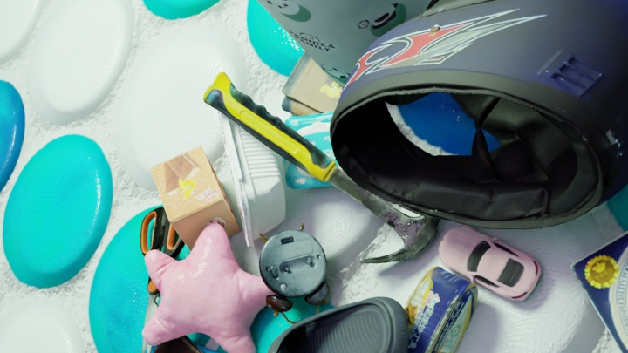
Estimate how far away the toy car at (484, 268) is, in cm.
87.3
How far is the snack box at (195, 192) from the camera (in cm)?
107.8
